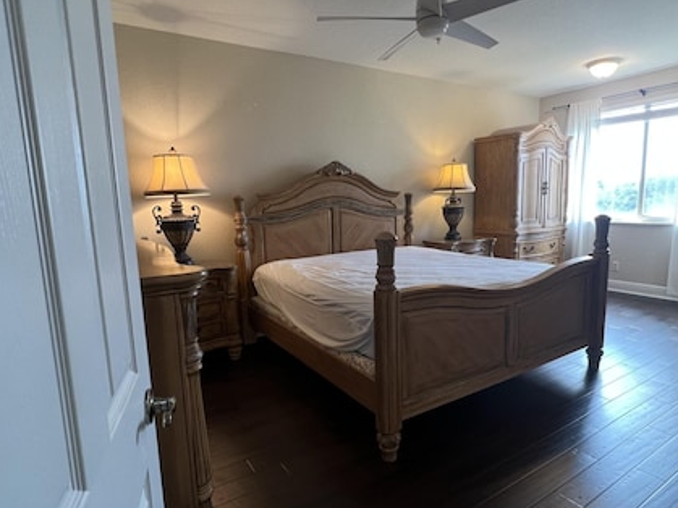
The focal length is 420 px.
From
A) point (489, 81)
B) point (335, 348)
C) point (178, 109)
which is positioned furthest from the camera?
point (489, 81)

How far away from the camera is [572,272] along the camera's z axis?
8.56 feet

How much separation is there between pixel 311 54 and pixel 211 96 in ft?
3.30

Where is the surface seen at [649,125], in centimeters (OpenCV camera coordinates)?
(357, -146, 467)

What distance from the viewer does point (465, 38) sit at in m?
2.60

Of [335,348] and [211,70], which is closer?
[335,348]

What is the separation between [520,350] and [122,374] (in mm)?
2243

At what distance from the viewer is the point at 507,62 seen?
4.07 meters

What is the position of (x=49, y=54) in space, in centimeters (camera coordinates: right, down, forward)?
(-33, -23, 51)

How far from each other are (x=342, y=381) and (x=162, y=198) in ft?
6.74

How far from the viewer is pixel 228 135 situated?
3572 millimetres

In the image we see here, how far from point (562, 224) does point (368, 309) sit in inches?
162

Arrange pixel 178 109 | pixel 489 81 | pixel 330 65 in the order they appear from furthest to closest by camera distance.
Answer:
pixel 489 81 → pixel 330 65 → pixel 178 109

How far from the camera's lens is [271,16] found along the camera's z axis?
9.98 feet

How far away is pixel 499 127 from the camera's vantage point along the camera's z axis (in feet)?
17.4

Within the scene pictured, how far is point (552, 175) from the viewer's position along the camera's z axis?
4.92m

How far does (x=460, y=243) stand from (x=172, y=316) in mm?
3746

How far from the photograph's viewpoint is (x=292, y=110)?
385 cm

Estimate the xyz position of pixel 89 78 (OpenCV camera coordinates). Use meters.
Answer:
(-0.38, -0.27, 0.67)

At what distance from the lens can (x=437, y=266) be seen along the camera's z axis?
304 cm

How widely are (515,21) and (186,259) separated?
3032mm

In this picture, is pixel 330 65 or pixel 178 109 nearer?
pixel 178 109
